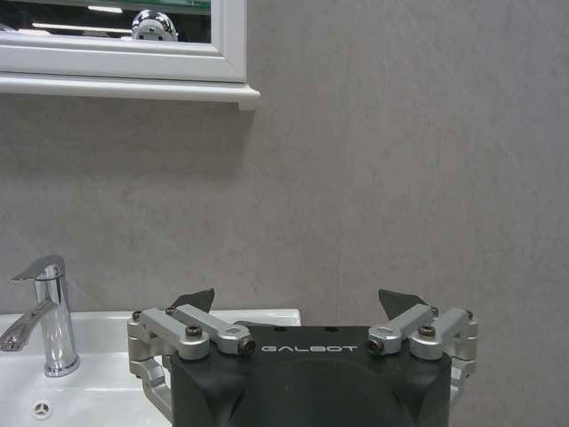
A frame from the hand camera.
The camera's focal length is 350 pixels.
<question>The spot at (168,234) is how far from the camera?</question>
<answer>62.1 cm.</answer>
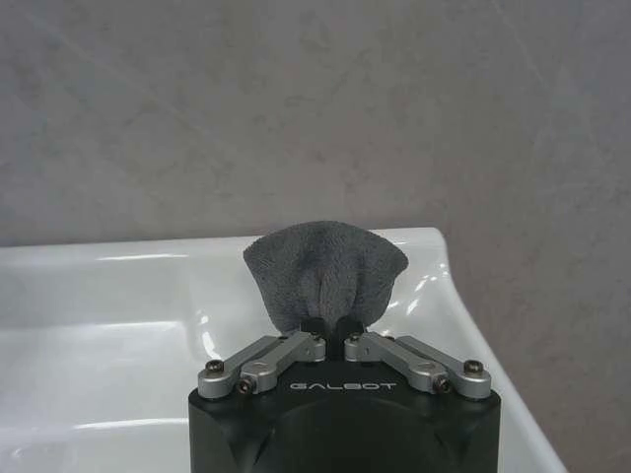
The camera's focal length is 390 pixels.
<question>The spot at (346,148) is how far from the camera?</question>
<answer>30.2 cm.</answer>
